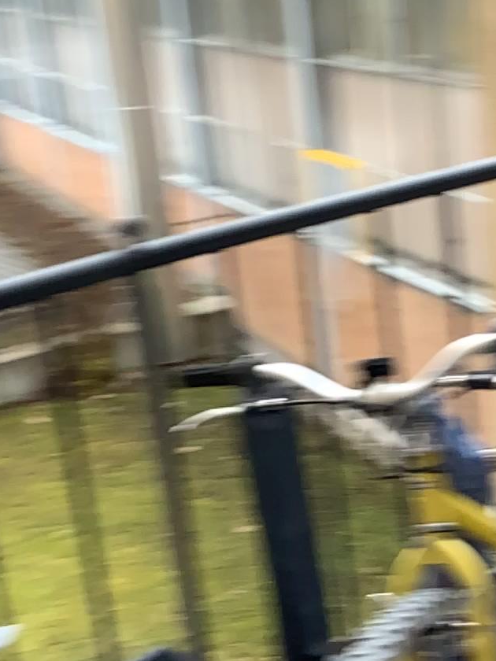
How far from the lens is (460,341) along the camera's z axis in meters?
1.46

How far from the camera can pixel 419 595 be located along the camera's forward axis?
1558 millimetres

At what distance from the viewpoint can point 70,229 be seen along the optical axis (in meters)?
1.73

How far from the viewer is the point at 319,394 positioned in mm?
1547

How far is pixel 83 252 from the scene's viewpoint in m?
1.58

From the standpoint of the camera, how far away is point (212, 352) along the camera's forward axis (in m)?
1.64

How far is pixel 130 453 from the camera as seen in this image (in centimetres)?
160

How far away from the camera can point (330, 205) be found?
171cm

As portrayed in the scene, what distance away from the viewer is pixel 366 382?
60.4 inches
